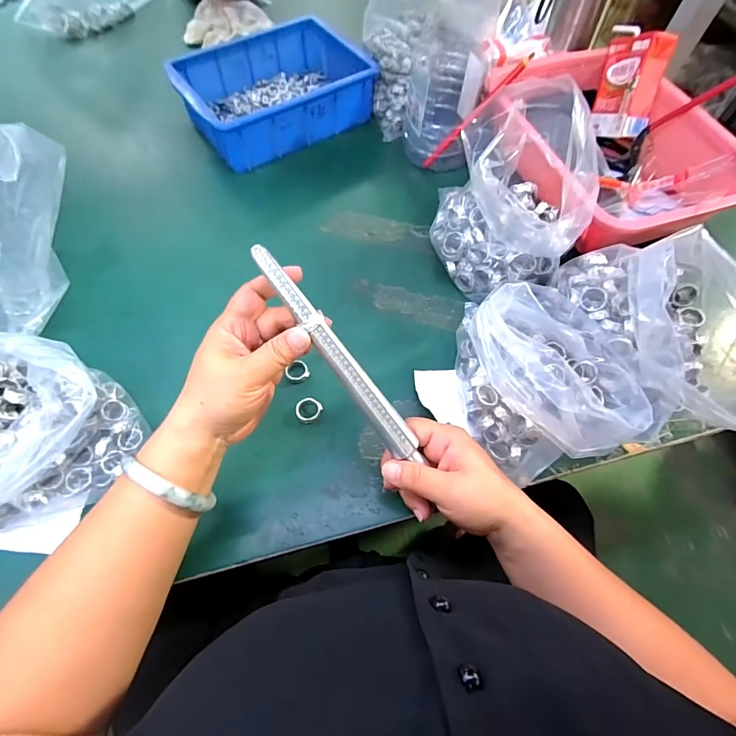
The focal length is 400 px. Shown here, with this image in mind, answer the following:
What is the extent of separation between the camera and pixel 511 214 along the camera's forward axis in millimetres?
408

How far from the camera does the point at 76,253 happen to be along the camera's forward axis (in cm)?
45.5

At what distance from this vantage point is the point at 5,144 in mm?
363

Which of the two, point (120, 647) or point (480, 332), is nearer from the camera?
point (120, 647)

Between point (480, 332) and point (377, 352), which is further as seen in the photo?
point (377, 352)

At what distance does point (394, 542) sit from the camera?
100.2 cm

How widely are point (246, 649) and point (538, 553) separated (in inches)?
8.03

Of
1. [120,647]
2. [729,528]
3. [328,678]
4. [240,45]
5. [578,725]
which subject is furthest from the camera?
[729,528]

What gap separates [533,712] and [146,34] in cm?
102.0

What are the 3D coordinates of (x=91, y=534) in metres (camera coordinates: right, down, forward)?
(-0.170, 0.102, 0.247)

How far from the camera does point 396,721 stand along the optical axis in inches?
6.37

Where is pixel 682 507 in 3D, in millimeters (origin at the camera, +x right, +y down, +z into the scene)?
(804, 357, 1027)

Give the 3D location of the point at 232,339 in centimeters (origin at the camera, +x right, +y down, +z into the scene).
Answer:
(-9.4, -2.0, 27.8)

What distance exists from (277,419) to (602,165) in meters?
0.491

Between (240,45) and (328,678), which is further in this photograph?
(240,45)

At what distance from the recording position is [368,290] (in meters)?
0.454

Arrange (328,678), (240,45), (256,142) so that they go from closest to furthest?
(328,678) → (256,142) → (240,45)

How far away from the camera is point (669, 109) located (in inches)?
19.45

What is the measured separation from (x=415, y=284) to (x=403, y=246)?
5.5cm

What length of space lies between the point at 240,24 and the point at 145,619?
865 mm

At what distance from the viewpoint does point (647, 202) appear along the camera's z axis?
0.482m

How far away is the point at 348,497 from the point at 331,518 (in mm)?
23

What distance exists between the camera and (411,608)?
8.39 inches
